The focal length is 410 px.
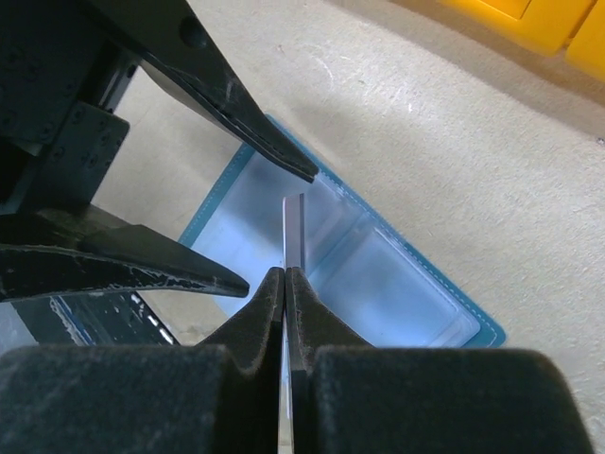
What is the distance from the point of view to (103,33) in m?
0.120

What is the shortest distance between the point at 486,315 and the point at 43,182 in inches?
7.03

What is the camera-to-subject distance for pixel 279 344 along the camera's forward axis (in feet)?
0.269

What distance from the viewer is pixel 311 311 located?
3.92 inches

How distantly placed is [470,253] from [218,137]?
0.488 ft

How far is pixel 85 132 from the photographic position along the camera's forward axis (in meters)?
0.142

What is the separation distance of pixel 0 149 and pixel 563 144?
0.649 ft

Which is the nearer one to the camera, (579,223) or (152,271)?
(152,271)

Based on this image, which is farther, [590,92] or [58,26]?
[590,92]

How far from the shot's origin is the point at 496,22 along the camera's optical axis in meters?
0.143

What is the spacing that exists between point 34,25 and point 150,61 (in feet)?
0.092

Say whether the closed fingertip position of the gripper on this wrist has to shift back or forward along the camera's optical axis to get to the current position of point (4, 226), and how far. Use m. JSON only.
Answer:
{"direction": "back", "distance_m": 0.038}

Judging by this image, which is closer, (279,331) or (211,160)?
(279,331)

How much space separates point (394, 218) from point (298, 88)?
8.4cm

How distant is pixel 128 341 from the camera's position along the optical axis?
0.916 ft

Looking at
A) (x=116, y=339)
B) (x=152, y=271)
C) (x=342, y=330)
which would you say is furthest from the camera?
(x=116, y=339)

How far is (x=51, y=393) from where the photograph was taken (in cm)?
3.1

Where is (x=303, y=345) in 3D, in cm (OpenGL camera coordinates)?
(0.0, -2.3, -7.8)

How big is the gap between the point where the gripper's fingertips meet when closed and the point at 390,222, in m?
0.070

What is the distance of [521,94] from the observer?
0.169 meters

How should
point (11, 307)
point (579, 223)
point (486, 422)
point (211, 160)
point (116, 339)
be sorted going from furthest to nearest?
1. point (11, 307)
2. point (116, 339)
3. point (211, 160)
4. point (579, 223)
5. point (486, 422)

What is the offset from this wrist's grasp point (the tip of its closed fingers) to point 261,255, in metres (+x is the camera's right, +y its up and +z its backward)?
(-0.016, 0.002, -0.070)

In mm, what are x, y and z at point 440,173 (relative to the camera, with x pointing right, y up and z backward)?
(61, 24, -185)

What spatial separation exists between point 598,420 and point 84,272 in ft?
0.651

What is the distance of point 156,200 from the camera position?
26.4cm

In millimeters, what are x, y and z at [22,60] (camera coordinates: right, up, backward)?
(-69, 41, -99)

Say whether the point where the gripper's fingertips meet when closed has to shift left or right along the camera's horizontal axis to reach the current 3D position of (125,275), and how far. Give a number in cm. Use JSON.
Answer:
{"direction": "left", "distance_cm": 5.3}
